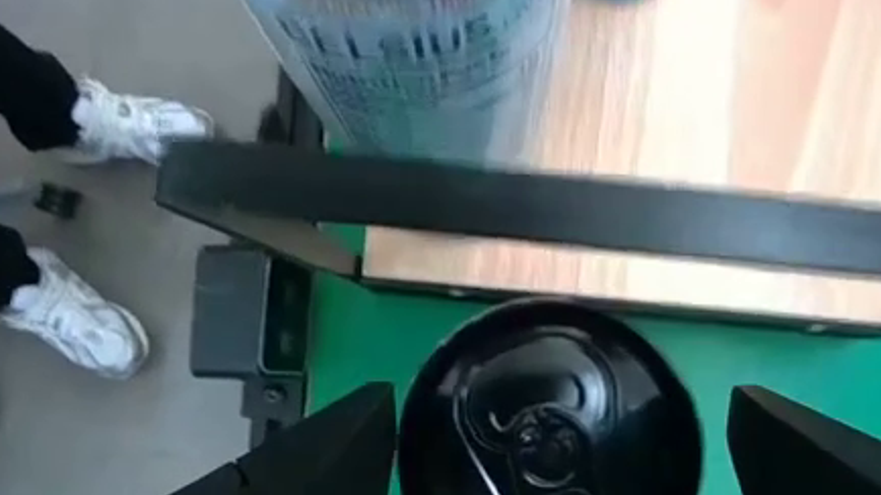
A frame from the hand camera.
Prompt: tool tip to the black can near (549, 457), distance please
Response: 0.9 cm

